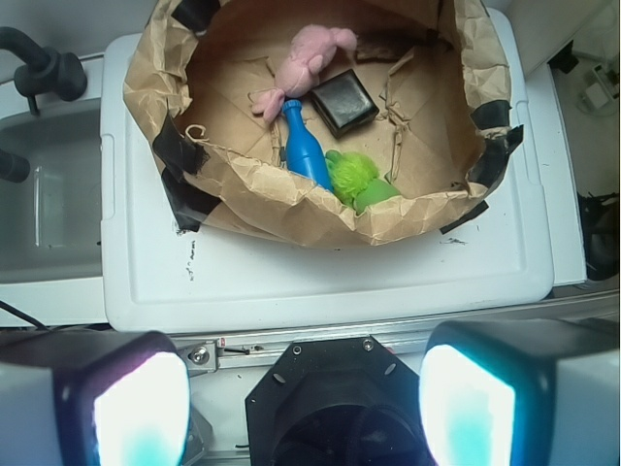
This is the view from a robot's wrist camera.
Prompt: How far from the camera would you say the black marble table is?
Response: Black marble table not visible

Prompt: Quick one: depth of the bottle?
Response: 27.6 cm

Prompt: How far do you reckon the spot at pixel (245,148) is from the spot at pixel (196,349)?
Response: 19.9 cm

